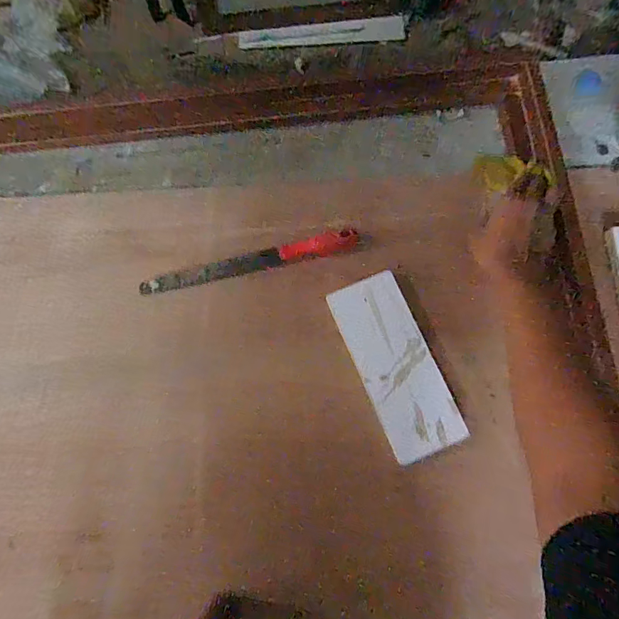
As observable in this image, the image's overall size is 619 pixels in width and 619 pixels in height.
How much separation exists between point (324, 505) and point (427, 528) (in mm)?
136

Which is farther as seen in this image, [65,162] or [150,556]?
[65,162]

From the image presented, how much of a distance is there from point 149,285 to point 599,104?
71.9cm

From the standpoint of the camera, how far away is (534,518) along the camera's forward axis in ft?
1.486

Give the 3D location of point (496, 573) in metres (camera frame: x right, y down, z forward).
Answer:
(0.218, 0.309, 0.455)

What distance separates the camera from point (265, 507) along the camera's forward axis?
0.533 metres

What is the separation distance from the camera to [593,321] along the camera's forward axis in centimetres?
48.0

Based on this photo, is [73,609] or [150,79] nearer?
[73,609]

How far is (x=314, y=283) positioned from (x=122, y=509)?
0.382 meters

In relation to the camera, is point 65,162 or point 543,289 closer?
point 543,289

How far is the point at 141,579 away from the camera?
47.5 centimetres

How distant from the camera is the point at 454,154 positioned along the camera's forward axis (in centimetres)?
60.8

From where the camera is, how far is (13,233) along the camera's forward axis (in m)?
0.572

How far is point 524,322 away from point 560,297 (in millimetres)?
51

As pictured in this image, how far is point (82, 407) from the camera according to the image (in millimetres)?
529

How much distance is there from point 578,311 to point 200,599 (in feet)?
1.911

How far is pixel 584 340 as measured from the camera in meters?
0.479

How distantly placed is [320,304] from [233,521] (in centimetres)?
31.3

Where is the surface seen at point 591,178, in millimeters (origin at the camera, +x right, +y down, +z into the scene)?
(411, -187, 601)

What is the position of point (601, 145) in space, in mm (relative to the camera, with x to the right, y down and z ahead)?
(433, -240, 614)

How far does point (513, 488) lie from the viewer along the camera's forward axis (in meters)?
0.475
